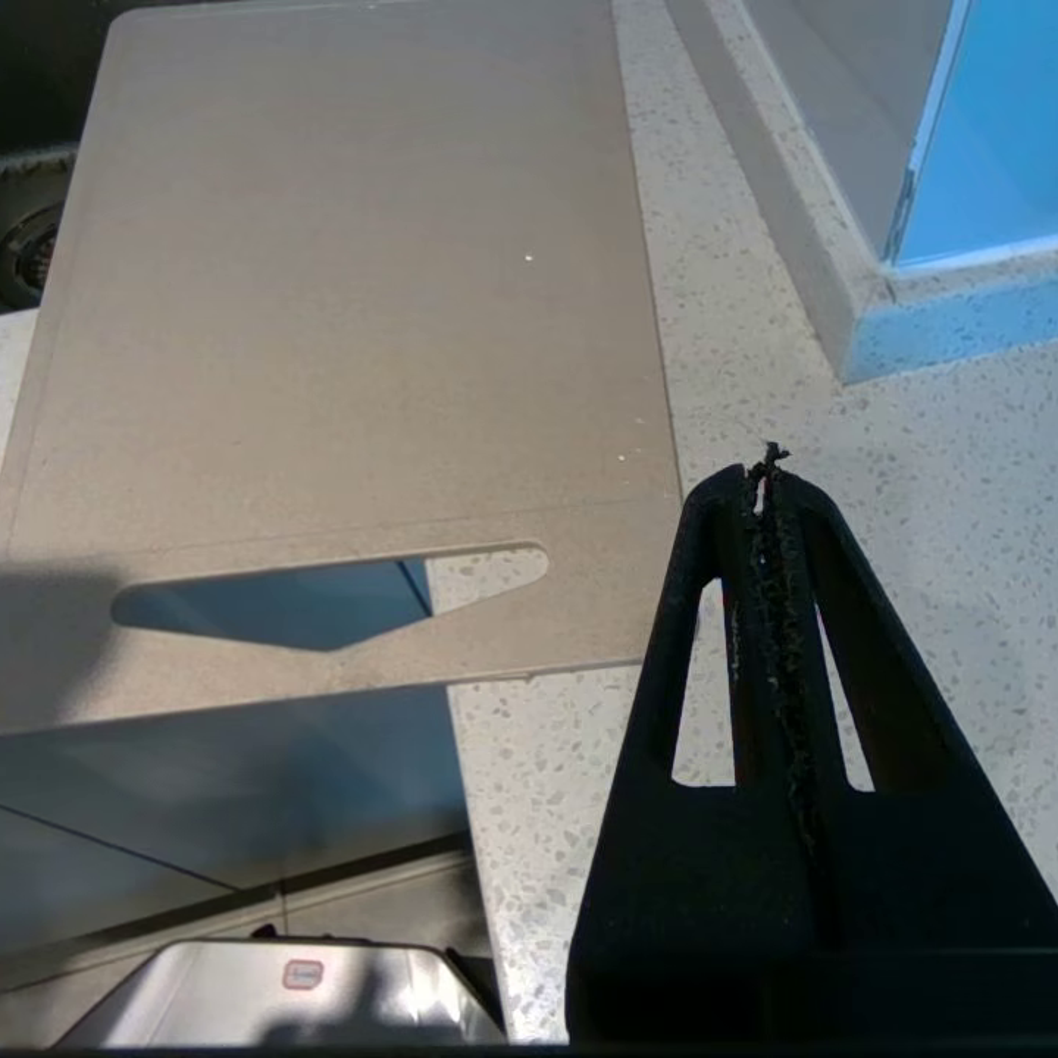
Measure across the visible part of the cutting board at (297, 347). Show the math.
Actual span ≈ 25.8 cm
Endpoints: (23, 378), (655, 308)
Span in the image = √((655 - 23)² + (378 - 308)²) = 636 px
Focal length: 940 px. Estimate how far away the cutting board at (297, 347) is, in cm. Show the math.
Depth = focal length × actual span / span in the image = 940 × 25.8 / 636 = 38.1 cm
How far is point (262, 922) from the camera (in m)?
1.130
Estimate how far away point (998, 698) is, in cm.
32.0
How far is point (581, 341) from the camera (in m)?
0.386
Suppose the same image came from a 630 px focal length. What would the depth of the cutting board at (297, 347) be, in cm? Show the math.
Depth = focal length × actual span / span in the image = 630 × 25.8 / 636 = 25.6 cm
